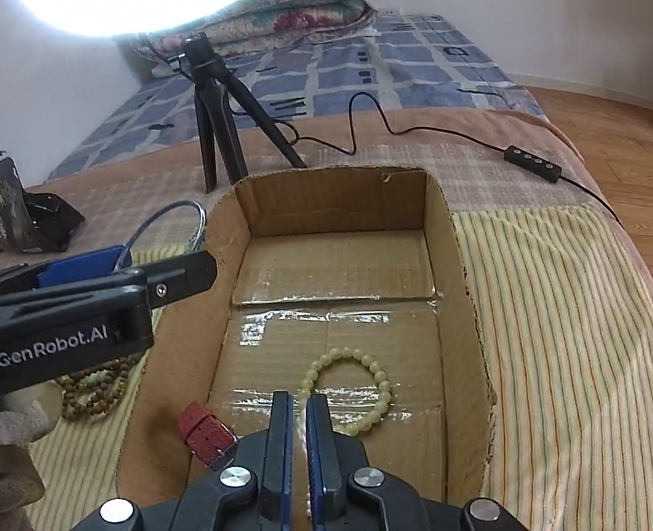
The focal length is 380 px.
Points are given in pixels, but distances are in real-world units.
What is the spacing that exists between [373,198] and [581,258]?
18.7 centimetres

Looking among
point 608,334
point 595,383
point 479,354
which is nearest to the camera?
point 479,354

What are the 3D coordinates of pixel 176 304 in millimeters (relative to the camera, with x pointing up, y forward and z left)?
(-24, 227, 95)

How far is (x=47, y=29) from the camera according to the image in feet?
2.020

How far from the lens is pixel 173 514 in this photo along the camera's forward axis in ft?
0.197

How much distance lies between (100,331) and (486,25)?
1699 millimetres

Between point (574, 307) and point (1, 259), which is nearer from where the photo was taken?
point (574, 307)

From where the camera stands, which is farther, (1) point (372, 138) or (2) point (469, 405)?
(1) point (372, 138)

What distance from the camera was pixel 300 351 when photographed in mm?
253

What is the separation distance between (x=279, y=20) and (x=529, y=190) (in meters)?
0.904

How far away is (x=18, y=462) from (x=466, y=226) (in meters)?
0.351

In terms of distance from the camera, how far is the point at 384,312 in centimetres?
26.6

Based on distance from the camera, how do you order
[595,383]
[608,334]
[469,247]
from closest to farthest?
[595,383] → [608,334] → [469,247]

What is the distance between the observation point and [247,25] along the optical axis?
0.921 m

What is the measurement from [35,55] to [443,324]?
1.002 meters

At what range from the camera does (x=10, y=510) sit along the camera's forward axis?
3.59 inches

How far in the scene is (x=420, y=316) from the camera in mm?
258

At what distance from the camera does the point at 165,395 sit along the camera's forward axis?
198 mm

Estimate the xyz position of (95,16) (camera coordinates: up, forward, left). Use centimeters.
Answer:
(21.4, 22.0, 18.1)

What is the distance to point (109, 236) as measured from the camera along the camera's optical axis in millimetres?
408

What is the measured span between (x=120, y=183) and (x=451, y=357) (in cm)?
51.1

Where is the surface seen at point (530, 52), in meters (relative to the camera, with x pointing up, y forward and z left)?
(0.933, 1.277, -0.896)
